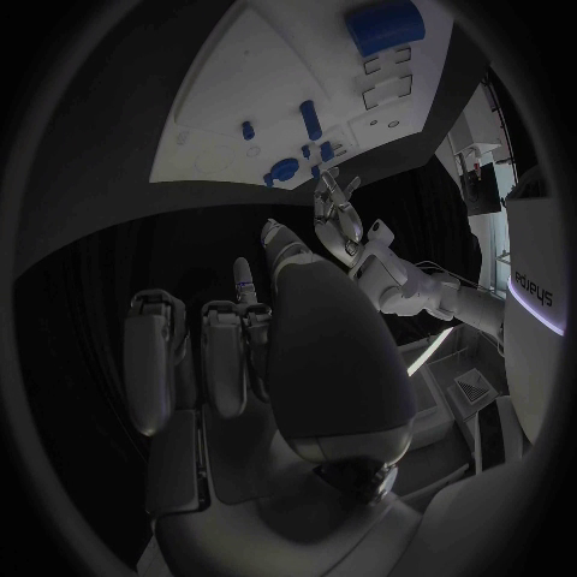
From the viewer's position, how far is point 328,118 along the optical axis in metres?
0.19

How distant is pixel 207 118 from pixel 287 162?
8.05 inches

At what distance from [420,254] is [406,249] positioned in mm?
132

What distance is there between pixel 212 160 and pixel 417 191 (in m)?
1.46

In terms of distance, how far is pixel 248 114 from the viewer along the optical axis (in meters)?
0.14

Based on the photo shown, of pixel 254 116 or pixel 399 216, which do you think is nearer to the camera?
pixel 254 116

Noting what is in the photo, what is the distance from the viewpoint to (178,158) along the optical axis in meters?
0.16

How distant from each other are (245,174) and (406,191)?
1.30 meters

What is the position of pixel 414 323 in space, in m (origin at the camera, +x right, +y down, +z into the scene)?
(1.053, 0.230, 1.048)

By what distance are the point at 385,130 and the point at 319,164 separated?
0.553ft

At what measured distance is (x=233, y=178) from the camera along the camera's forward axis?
0.954 ft

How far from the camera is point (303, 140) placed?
23.7cm

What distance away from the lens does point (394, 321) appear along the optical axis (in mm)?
1100

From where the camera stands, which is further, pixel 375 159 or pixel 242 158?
pixel 375 159

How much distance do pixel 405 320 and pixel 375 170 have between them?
40.74 inches

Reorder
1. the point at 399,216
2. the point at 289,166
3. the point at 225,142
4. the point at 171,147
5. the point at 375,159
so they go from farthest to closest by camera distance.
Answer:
the point at 399,216
the point at 375,159
the point at 289,166
the point at 225,142
the point at 171,147

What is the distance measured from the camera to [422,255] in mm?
984

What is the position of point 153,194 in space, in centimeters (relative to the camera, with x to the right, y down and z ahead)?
(-22.6, -13.1, 20.6)

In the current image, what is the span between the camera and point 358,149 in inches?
11.82

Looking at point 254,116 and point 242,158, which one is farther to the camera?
point 242,158

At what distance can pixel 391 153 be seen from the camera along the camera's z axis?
0.35m

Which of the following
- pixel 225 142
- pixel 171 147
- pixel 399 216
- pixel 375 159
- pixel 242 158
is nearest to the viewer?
pixel 171 147

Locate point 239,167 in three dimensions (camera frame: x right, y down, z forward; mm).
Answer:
(-82, -179, 260)
